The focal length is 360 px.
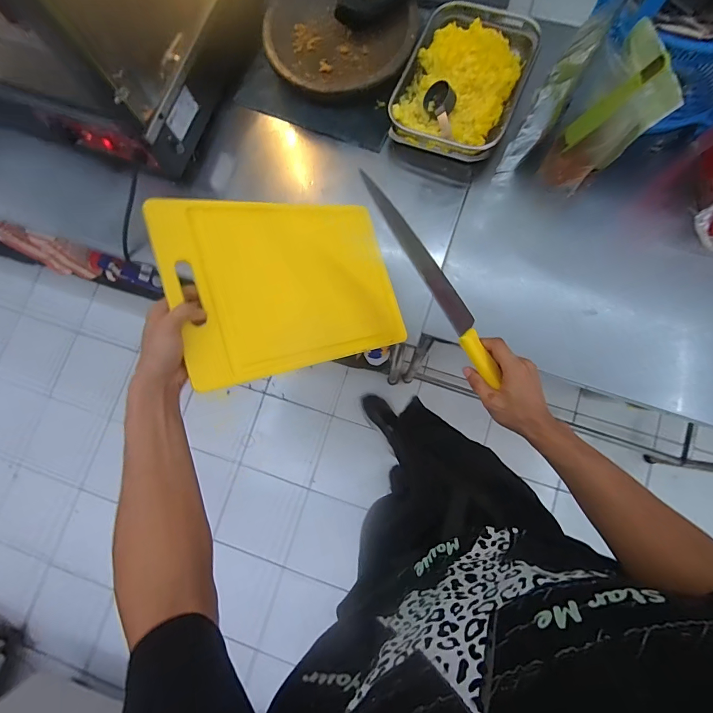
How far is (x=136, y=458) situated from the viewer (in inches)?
14.99

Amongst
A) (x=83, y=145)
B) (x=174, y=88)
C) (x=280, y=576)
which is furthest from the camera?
(x=280, y=576)

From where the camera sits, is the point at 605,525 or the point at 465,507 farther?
the point at 465,507

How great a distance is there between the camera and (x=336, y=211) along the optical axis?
1.981ft

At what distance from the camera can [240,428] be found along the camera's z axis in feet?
4.874

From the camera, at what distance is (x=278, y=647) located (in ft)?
4.242

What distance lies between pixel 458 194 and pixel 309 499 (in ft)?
3.972

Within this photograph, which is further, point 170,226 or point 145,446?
point 170,226

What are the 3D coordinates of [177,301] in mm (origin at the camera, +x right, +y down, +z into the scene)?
(-217, -66, 440)

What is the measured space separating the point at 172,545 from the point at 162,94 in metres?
0.705

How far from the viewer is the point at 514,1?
5.533 feet

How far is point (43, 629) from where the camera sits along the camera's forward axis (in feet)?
4.422

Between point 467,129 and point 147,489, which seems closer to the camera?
point 147,489

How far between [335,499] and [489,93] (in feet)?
4.419

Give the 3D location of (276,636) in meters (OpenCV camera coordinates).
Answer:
(-0.286, 1.006, 1.304)

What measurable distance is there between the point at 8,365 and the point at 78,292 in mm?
441

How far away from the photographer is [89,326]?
5.360 ft

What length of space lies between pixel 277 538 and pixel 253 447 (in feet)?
1.181

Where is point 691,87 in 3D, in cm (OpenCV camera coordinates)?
(59.7, -47.8, 65.4)

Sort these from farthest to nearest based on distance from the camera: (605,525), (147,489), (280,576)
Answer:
(280,576), (605,525), (147,489)

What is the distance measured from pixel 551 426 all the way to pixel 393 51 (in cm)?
73.3

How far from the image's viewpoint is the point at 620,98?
50.1 cm

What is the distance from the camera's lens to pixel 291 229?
55.9 cm
